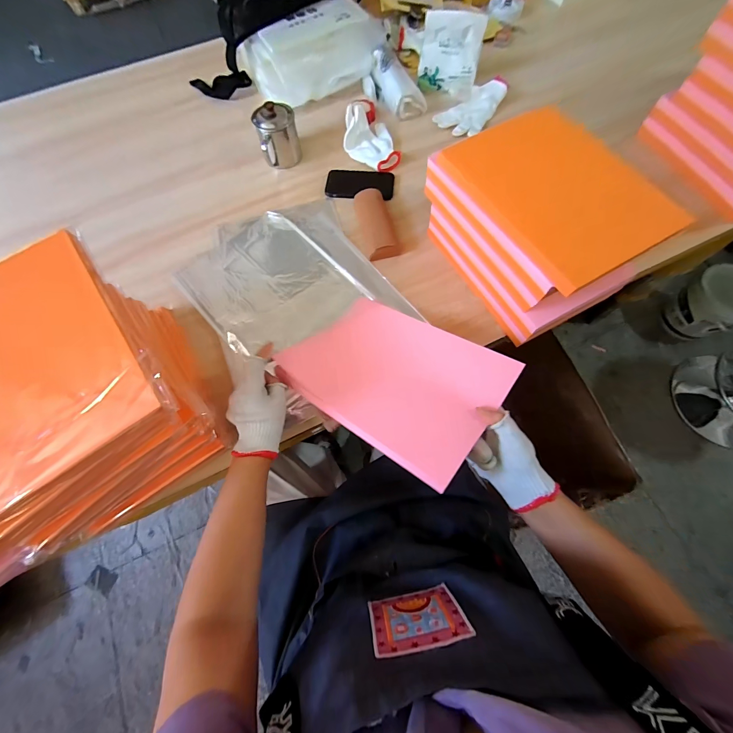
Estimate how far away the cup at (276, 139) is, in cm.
71.4
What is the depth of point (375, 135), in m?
0.709
